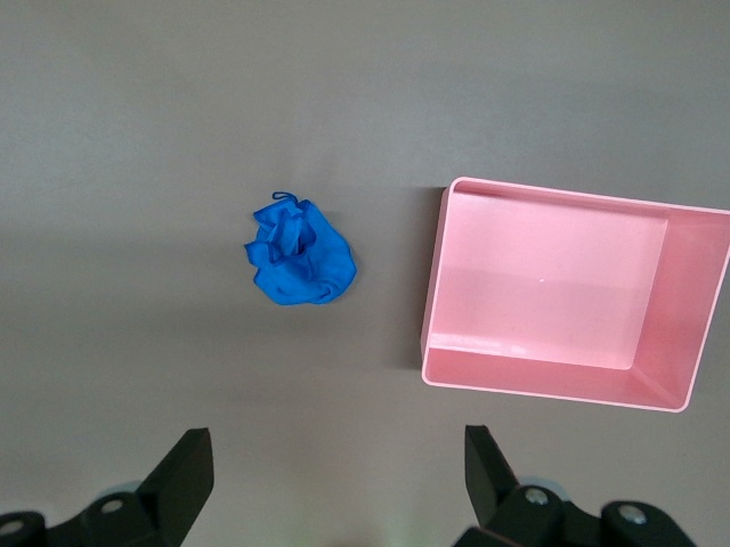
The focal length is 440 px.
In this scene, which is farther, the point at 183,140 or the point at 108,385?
the point at 108,385

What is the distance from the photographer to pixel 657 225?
579 millimetres

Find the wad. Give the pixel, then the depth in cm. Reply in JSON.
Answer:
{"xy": [299, 254], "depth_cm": 55.7}

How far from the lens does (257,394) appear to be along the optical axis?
0.633 metres

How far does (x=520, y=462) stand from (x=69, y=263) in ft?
2.301

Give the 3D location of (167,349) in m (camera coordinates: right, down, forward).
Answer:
(-0.283, 0.105, 0.621)

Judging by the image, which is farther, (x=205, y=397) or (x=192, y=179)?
(x=205, y=397)

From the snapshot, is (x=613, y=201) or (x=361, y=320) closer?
(x=613, y=201)

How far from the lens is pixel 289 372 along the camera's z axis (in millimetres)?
627

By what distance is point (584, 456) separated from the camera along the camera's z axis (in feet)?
2.126

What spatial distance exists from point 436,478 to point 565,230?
15.85 inches

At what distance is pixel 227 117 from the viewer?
56.1 cm

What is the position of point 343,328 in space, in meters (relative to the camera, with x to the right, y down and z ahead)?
(-0.033, 0.074, 0.614)

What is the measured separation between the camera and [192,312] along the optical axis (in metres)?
0.611

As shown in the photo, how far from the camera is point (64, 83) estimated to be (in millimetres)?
553

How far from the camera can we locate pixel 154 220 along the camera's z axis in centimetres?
58.7

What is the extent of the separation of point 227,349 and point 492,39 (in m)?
0.535

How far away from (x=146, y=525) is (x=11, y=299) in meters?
0.681
